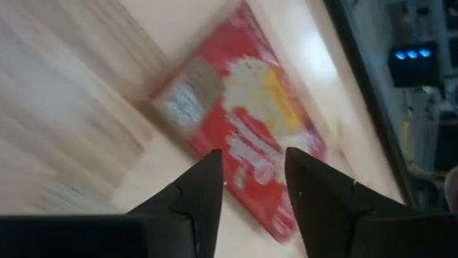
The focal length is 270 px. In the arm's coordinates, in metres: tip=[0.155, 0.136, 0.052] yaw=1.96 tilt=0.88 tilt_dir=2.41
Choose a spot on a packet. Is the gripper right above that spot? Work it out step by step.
Packet: at (252, 159)
Going straight down, the gripper lands at: (164, 144)
Offset right in the image: about 0.068 m
Offset up in the image: about -0.017 m
Image right, in the arm's axes = (cos(yaw), sin(yaw)) = (cos(1.96), sin(1.96)) = (-0.379, 0.925)
Image up, in the arm's axes = (-sin(yaw), cos(yaw)) = (-0.925, -0.379)
Move = offset right * image right + offset up * image up = 0.068 * (-0.379, 0.925) + (-0.017) * (-0.925, -0.379) = (-0.010, 0.069) m
Goal = tip + move = (0.155, 0.136) + (-0.010, 0.069) = (0.145, 0.205) m
Length of the move = sqrt((-0.010)^2 + 0.069^2) = 0.070 m
Lined up (within 0.02 m)? 0.070 >= 0.02, so no
